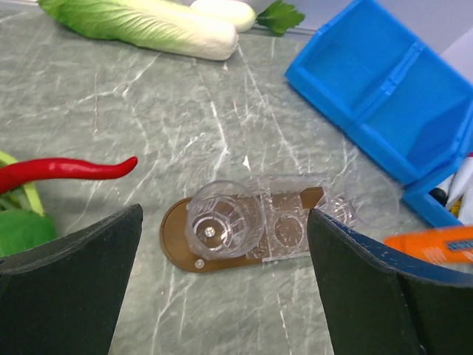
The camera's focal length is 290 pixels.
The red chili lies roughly 23.6 centimetres from the fingertips.
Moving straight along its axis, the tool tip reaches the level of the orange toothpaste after 3.2 centimetres.
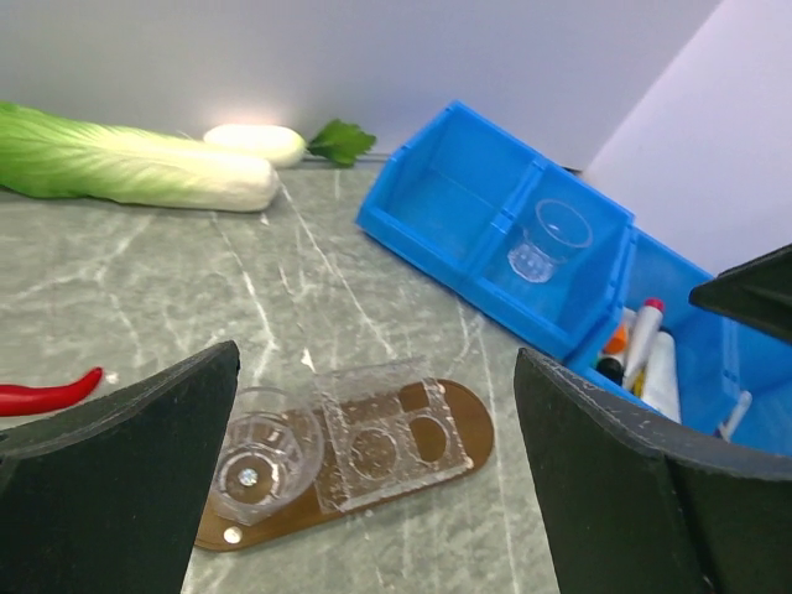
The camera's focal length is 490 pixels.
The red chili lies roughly 26.0 centimetres from the fingertips.
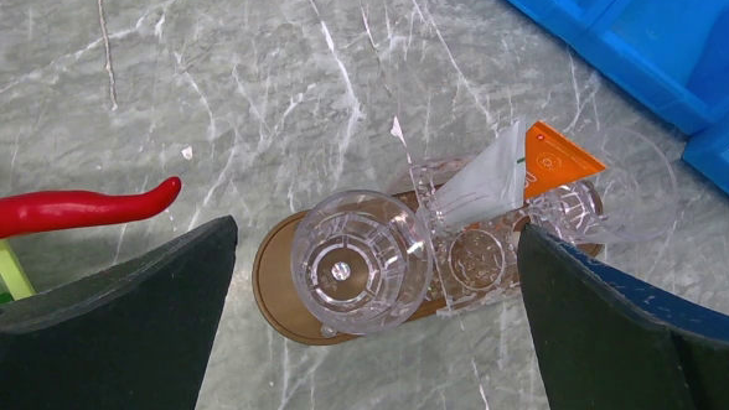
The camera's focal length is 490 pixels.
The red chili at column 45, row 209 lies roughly 19.7 centimetres from the fingertips.
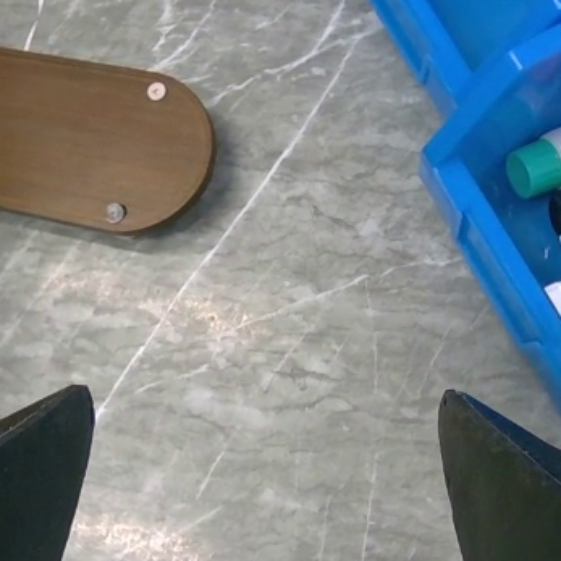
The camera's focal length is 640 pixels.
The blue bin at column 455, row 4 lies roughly 34.0 centimetres from the fingertips.
